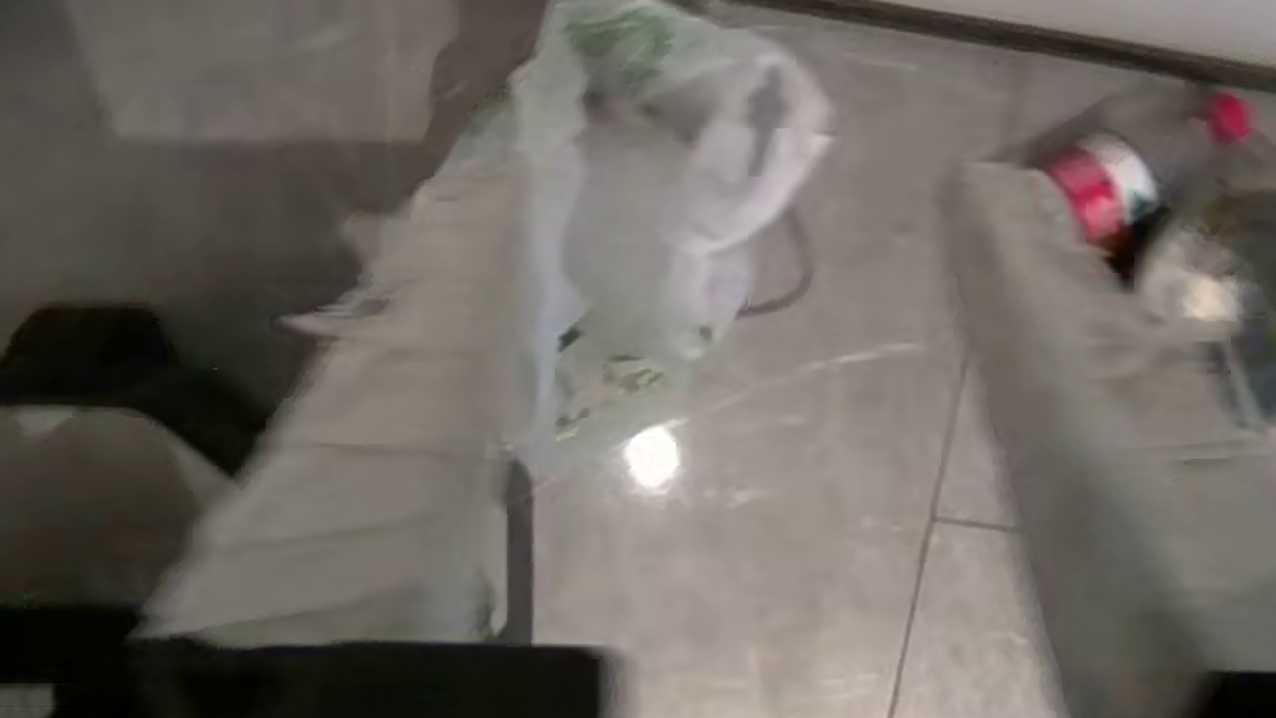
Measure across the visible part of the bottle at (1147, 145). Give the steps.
Real span ≈ 5.9 cm
Opposite edges: (1129, 121), (1178, 188)
Span in pixels = √((1178 − 1129)² + (188 − 121)²) = 83 px
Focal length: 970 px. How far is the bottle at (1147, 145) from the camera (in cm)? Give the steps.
Depth = focal length × real span / span in pixels = 970 × 5.9 / 83 = 69.0 cm
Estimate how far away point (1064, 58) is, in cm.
72.7
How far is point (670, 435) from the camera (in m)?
0.723
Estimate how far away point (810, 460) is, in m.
0.729
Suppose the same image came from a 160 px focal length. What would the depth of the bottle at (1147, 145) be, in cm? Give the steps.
Depth = focal length × real span / span in pixels = 160 × 5.9 / 83 = 11.4 cm
